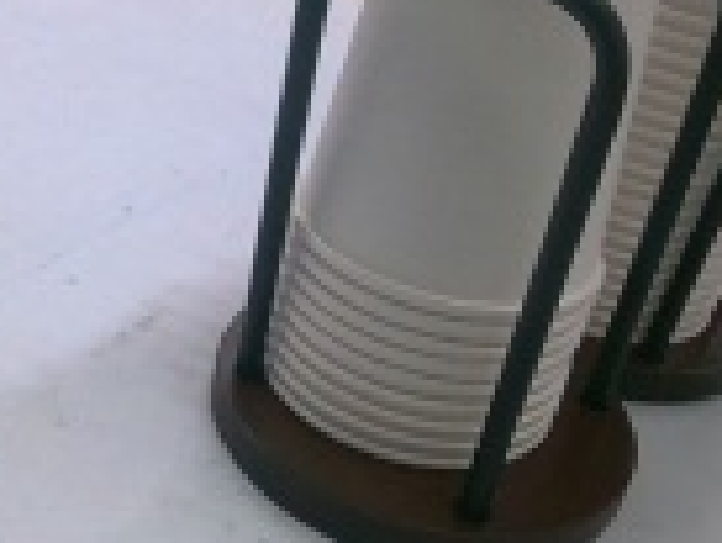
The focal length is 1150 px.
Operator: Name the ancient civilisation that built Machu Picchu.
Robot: The Inca
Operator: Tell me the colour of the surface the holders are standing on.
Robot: The surface is white.
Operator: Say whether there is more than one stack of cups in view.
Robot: Yes, a second stack is partly visible behind the nearest one.
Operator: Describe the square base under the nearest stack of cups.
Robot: The base is round, not square.
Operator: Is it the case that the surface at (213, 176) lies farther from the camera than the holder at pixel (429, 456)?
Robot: yes
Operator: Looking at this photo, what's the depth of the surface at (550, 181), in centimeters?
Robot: Its depth is about 23.5 cm.
